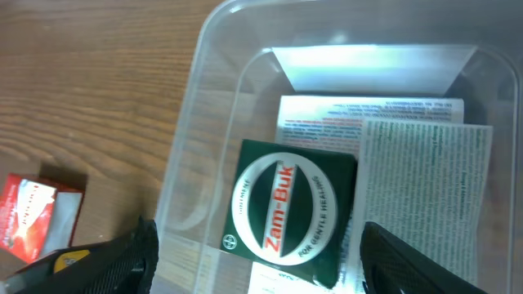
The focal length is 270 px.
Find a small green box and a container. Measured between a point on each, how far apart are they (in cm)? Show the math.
Small green box: pixel (292, 190), depth ≈ 13.2 cm
Container: pixel (239, 84), depth ≈ 14.1 cm
Gap in the image plane ≈ 6.1 cm
Depth gap = 14.1 − 13.2 = 0.9 cm
Straight-line distance = √(gap in the image plane² + depth gap²) = √(6.1² + 0.9²) = 6.2 cm
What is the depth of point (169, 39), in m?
0.264
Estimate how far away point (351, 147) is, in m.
0.144
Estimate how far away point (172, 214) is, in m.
0.113
